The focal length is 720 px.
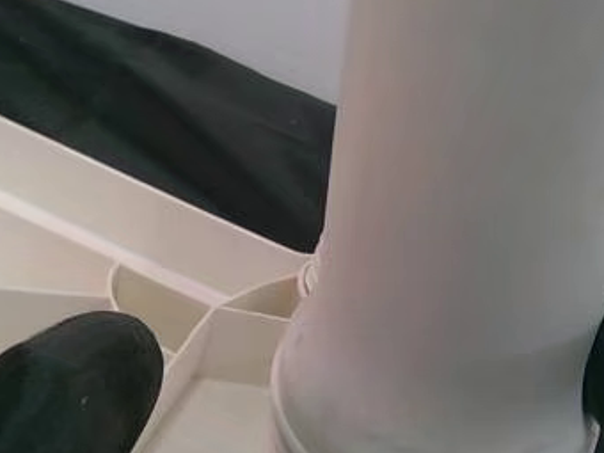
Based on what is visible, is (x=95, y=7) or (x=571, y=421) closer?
(x=571, y=421)

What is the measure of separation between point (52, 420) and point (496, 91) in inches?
2.10

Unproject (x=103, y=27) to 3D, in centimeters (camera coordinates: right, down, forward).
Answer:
(-13.6, -13.6, 49.5)

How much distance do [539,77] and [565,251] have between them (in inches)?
0.78

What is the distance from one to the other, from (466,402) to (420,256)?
20mm

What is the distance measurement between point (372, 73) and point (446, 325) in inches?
1.14

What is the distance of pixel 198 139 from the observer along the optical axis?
16.70 inches

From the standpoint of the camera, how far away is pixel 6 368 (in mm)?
74

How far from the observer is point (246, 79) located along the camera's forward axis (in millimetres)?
487

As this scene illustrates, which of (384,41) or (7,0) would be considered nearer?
(384,41)

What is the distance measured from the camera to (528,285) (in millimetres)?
77

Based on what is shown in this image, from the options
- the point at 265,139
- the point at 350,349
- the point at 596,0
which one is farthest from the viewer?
the point at 265,139

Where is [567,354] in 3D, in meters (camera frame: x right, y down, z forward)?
(0.032, 0.015, 0.085)

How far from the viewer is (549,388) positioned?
0.09 m

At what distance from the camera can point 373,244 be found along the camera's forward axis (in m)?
0.08

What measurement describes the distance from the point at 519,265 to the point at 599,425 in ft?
0.09

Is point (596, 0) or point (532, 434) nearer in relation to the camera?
point (596, 0)

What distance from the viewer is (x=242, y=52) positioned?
1.639 feet

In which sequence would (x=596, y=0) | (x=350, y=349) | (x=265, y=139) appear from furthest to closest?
(x=265, y=139) → (x=350, y=349) → (x=596, y=0)

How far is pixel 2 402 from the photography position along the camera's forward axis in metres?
0.07

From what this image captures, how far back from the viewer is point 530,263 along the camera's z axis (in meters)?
0.07

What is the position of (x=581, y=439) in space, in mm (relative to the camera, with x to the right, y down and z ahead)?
(37, 28, 93)
